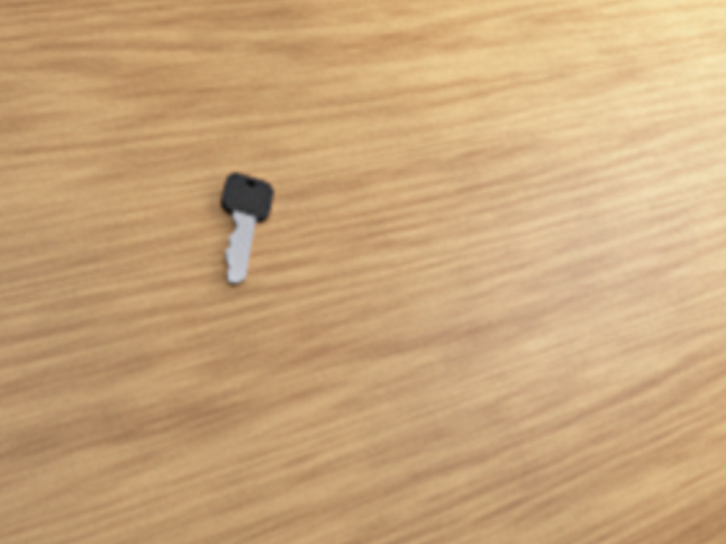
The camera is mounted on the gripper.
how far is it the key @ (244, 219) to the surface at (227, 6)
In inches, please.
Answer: 4.8
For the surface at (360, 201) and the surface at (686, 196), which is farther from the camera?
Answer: surface at (686, 196)
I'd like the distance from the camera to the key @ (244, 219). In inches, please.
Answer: 15.4
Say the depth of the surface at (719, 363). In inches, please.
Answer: 17.5
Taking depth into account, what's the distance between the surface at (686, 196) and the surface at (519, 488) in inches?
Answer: 7.9
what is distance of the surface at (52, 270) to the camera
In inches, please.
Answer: 13.8
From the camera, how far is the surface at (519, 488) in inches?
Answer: 14.5
